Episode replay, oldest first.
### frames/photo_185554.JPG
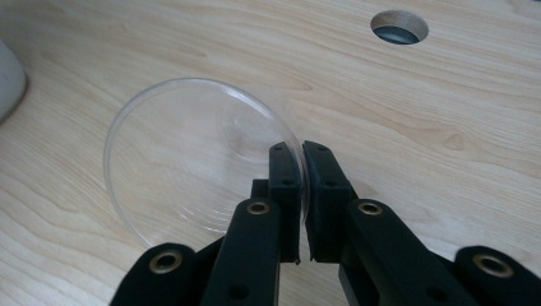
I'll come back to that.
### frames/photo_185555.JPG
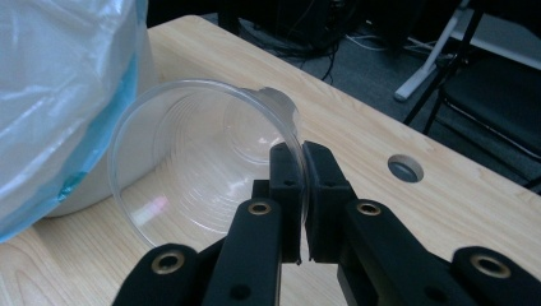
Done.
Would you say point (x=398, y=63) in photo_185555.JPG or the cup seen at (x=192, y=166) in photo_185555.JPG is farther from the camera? point (x=398, y=63) in photo_185555.JPG
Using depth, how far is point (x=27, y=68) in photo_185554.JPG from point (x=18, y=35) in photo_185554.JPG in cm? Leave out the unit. 5.6
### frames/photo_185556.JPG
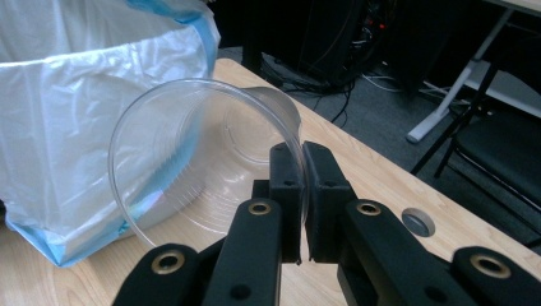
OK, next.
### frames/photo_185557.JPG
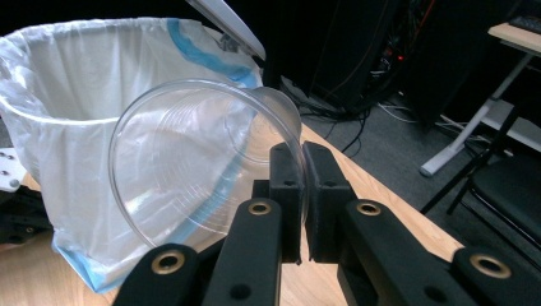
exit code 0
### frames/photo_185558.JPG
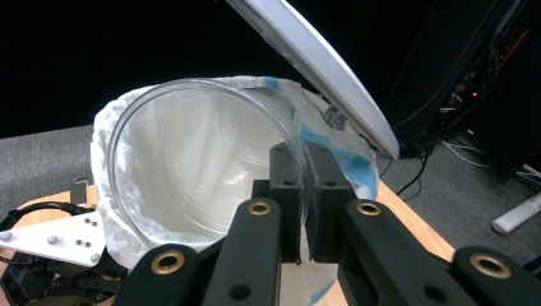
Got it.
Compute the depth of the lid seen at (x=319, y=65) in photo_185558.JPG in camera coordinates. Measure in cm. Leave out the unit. 11.2
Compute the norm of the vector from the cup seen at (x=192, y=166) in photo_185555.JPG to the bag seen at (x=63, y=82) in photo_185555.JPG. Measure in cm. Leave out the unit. 10.5
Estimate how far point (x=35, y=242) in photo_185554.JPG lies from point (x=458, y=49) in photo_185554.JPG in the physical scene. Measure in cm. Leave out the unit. 33.8
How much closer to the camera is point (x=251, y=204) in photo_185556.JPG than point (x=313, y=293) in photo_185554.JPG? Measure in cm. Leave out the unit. 6.9
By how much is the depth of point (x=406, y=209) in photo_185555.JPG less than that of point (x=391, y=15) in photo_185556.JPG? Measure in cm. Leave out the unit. 146.6
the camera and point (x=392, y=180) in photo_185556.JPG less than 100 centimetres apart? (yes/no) Yes.
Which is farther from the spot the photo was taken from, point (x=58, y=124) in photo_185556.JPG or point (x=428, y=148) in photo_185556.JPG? point (x=428, y=148) in photo_185556.JPG
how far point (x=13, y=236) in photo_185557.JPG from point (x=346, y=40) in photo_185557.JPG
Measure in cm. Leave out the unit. 153.9
